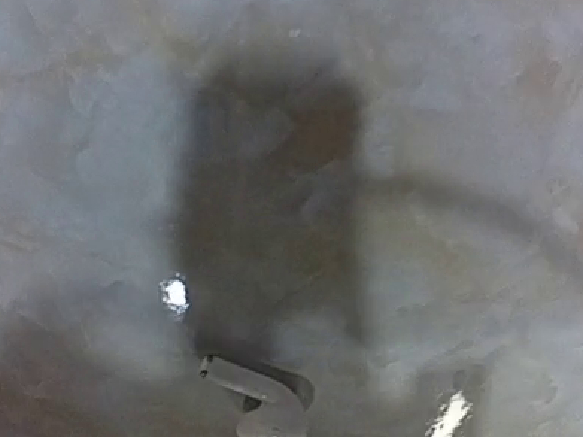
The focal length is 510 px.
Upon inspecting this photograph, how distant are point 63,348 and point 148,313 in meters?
0.028

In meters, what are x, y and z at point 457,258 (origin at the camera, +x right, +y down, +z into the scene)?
(0.039, 0.010, 0.117)

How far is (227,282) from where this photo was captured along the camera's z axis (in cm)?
11.8

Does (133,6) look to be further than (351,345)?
No

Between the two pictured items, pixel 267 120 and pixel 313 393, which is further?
pixel 313 393

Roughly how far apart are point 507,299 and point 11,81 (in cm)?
13.2

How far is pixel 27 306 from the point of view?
12.0 centimetres

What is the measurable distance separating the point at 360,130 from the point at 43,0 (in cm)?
7.7

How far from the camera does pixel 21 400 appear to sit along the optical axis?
12.9 cm

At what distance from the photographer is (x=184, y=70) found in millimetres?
103

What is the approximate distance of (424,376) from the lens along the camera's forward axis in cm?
12.7

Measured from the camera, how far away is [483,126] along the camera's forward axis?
0.107 meters

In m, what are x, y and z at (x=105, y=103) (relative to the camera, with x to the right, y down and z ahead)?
(-0.041, -0.025, 0.105)

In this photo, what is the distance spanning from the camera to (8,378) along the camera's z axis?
0.415 ft

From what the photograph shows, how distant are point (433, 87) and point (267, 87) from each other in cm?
3.6

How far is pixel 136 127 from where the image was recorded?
10.7cm

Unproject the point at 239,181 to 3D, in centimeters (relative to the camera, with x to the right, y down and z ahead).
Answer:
(-1.1, -0.8, 11.1)

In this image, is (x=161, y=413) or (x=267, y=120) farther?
(x=161, y=413)

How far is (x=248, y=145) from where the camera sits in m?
0.108

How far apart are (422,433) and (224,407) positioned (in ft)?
0.186

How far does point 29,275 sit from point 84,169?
0.033 meters
